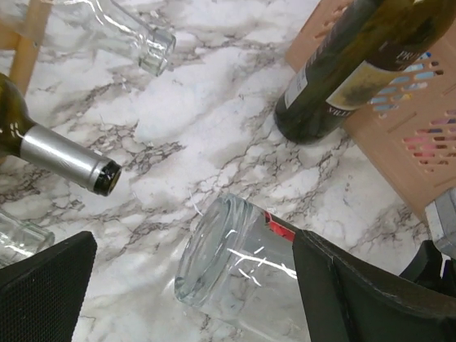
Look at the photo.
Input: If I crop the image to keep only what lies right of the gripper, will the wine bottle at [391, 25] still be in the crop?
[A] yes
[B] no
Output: A
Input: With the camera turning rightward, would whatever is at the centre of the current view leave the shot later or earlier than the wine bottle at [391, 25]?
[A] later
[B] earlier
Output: B
